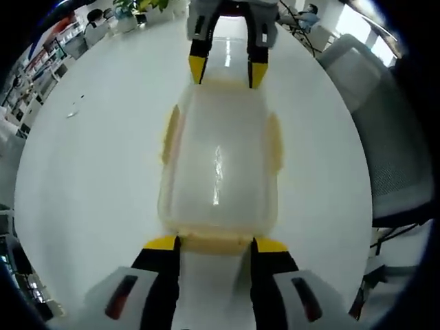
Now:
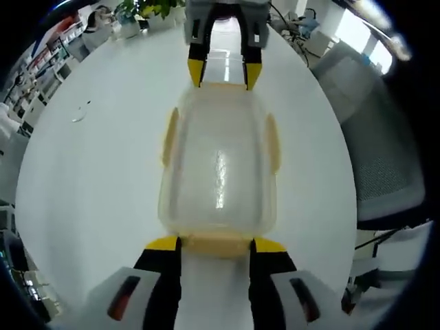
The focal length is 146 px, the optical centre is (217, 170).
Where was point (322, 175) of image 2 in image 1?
[337, 173]
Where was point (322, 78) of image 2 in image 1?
[328, 71]
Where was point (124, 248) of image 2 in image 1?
[123, 260]
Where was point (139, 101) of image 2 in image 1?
[136, 96]
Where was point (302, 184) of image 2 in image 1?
[319, 183]
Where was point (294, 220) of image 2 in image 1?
[311, 223]
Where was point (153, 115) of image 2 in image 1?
[151, 110]
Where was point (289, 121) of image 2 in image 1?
[301, 115]
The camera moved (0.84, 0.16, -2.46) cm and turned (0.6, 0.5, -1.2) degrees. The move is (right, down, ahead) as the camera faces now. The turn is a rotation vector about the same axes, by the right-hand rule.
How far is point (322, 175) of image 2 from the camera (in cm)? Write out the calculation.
In image 1: (337, 173)
Lens distortion: too large to triangulate
Estimated depth ≈ 18.1 cm
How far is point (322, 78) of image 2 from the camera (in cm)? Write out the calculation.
In image 1: (328, 71)
Lens distortion: too large to triangulate
Estimated depth ≈ 27.6 cm
